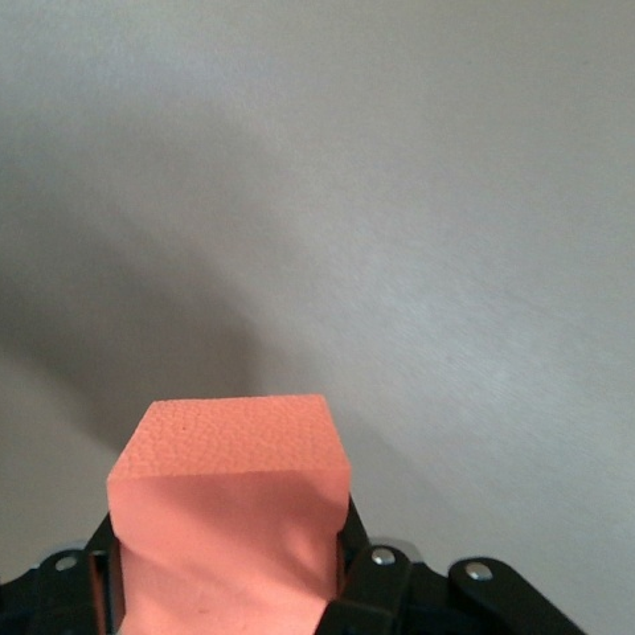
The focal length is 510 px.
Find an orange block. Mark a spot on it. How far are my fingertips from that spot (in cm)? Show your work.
Where the fingertips would meet: at (236, 506), depth: about 16.4 cm
Orange block: at (230, 488), depth: about 12.4 cm
Forward = object depth - fingertip depth = 12.4 - 16.4 = -4.0 cm
Right of the fingertips: about 0.1 cm
Down from the fingertips: about -1.9 cm
Straight-line distance = sqrt(forward^2 + right^2 + down^2) = sqrt((-4.0)^2 + 0.1^2 + (-1.9)^2) = 4.4 cm
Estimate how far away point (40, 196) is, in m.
0.219
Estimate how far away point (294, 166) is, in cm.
21.7
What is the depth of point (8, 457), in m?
0.239
